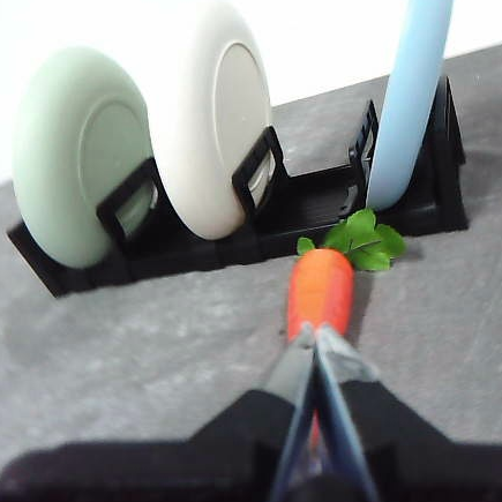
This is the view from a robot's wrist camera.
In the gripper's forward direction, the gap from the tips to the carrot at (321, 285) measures 17.5 cm.
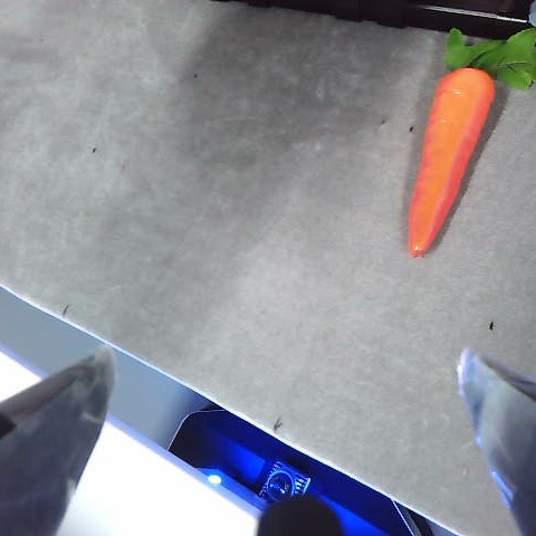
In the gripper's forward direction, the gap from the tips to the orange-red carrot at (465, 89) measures 25.9 cm.
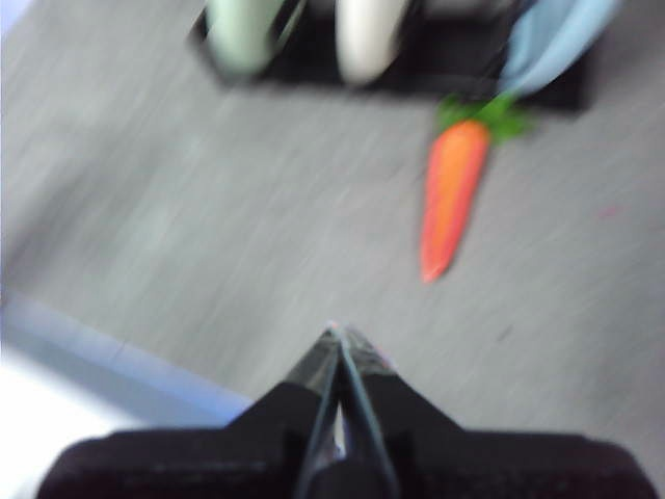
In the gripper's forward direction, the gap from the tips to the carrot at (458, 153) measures 28.3 cm.
